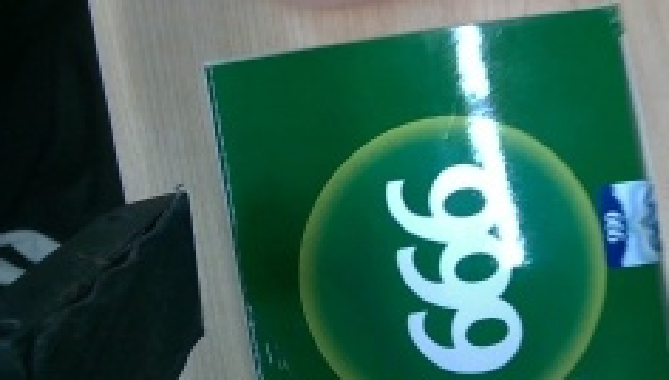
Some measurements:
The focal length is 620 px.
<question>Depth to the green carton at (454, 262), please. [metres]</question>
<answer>approximately 0.108 metres</answer>
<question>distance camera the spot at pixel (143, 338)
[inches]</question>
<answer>approximately 3.1 inches</answer>
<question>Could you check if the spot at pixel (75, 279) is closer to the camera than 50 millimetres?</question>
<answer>no</answer>
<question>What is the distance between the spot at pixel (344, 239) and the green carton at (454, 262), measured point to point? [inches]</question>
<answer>approximately 0.8 inches</answer>
